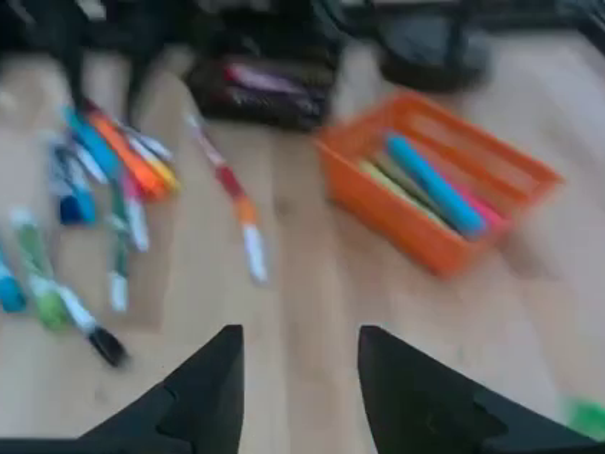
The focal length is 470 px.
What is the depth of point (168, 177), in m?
0.421
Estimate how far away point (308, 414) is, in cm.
29.1
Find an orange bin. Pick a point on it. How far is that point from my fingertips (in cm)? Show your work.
Where the fingertips would meet: pixel (302, 340), depth ≈ 10.9 cm
Orange bin: pixel (506, 178), depth ≈ 36.8 cm
Forward = object depth - fingertip depth = 36.8 - 10.9 = 25.9 cm
Right of the fingertips ≈ 18.7 cm
Down from the fingertips ≈ -8.3 cm
Straight-line distance = √(forward² + right² + down²) = √(25.9² + 18.7² + (-8.3)²) = 33.0 cm
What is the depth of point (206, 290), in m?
0.353
